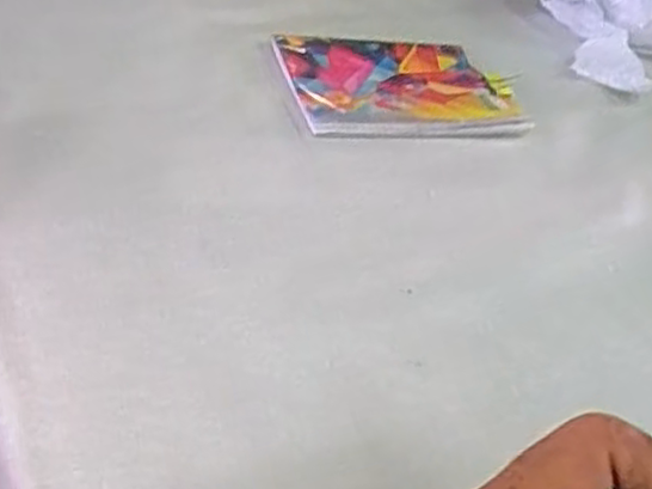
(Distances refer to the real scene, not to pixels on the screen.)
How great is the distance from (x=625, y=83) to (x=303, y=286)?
1.430ft

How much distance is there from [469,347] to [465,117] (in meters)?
0.257

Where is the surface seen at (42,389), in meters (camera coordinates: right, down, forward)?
(-0.154, 0.079, 0.423)

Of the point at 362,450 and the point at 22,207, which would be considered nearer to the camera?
the point at 362,450

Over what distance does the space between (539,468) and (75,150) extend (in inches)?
17.22

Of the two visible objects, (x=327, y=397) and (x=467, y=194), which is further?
(x=467, y=194)

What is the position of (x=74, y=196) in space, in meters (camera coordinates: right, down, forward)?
(-0.176, -0.033, 0.544)

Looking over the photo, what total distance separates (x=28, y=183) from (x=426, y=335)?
0.288 metres

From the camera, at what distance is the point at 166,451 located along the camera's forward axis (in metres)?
0.420

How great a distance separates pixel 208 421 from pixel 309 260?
14.7cm

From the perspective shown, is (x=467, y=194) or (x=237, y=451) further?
(x=467, y=194)

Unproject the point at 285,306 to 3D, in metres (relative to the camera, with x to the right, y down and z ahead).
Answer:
(-0.027, 0.039, 0.520)

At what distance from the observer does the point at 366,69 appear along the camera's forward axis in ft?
2.418

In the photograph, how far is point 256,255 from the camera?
1.782 ft

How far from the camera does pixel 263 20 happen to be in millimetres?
774

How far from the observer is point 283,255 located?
1.796 ft

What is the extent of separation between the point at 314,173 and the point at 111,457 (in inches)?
11.13

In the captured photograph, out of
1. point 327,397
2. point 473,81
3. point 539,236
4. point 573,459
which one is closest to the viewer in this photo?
point 573,459

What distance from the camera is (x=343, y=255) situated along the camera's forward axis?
56.1cm

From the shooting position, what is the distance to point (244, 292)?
0.518m

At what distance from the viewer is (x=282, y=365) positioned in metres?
0.488

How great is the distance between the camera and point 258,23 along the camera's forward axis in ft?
2.548

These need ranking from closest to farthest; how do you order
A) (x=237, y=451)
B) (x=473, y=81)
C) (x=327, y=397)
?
(x=237, y=451) → (x=327, y=397) → (x=473, y=81)
